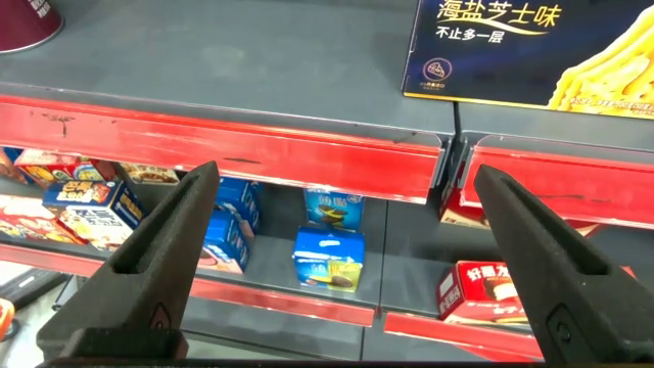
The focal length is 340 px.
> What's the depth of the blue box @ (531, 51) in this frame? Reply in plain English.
0.183 metres or so.
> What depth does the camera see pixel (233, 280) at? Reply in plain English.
Approximately 0.576 metres.
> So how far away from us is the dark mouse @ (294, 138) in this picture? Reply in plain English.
This photo doesn't show any dark mouse.
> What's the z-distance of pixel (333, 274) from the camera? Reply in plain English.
Roughly 0.507 metres.
